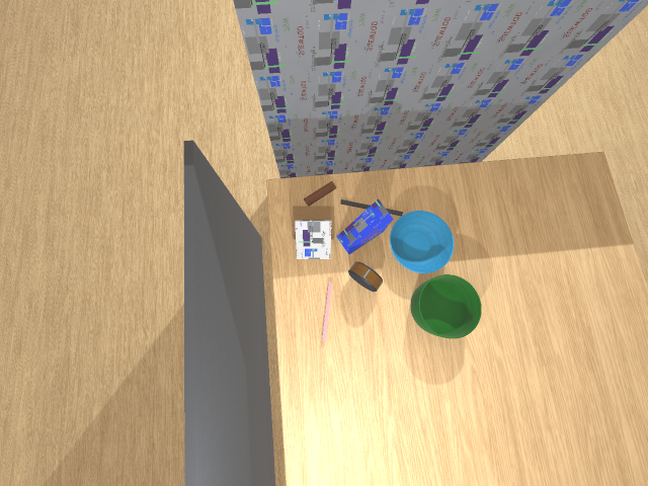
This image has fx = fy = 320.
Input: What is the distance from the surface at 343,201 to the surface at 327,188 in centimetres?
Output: about 5.7 cm
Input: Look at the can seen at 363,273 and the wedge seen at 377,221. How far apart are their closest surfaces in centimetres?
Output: about 3.8 cm
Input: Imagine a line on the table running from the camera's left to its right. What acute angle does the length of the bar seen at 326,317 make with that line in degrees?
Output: about 83 deg
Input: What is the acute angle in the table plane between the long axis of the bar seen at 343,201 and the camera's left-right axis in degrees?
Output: about 12 deg
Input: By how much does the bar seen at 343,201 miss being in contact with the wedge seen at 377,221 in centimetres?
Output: about 1.3 cm
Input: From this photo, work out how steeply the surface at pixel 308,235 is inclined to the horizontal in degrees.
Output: about 47 deg
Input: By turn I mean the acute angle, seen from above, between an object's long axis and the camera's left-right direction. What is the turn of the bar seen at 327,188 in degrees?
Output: about 35 deg
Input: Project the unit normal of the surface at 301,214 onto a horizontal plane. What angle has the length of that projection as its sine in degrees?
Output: about 0 deg
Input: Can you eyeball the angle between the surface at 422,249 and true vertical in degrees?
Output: about 89 deg
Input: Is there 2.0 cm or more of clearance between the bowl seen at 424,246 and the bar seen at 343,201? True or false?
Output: true
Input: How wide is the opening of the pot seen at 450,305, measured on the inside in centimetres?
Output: about 14.1 cm
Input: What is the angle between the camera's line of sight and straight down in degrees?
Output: about 13 deg
